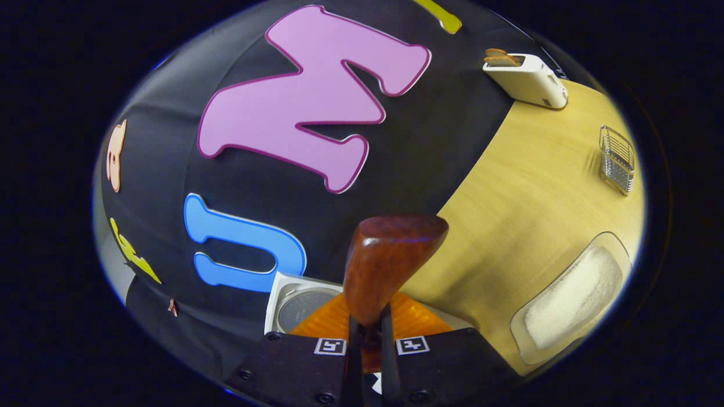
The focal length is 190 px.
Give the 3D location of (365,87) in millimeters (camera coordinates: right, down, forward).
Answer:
(5, -199, 233)

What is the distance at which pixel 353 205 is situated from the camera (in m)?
0.37

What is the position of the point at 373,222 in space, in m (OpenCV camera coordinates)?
(0.004, 0.008, 0.072)

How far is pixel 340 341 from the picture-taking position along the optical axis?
60 mm

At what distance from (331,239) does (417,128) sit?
1.034 ft

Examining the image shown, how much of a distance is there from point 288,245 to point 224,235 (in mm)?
139

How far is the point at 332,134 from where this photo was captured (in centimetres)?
26.6

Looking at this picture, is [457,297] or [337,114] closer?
[337,114]

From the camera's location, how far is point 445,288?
41.6cm

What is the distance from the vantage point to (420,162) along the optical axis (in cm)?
37.0

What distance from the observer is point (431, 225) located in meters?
0.07

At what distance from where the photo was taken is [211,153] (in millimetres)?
209

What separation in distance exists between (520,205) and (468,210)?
15.8cm

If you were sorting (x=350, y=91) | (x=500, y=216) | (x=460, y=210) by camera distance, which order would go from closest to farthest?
(x=350, y=91)
(x=500, y=216)
(x=460, y=210)

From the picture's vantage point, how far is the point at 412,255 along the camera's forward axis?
6.5 cm

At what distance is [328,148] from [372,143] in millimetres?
75

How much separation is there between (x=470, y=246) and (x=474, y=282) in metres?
0.10

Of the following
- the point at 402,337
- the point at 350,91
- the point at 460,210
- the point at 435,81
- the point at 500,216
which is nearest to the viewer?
the point at 402,337

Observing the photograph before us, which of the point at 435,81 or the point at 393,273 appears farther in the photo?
the point at 435,81

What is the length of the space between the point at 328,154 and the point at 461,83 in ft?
1.13

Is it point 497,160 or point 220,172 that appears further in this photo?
point 497,160

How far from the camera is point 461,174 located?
1.460ft

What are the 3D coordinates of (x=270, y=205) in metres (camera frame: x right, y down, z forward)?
(-0.160, 0.004, 0.302)
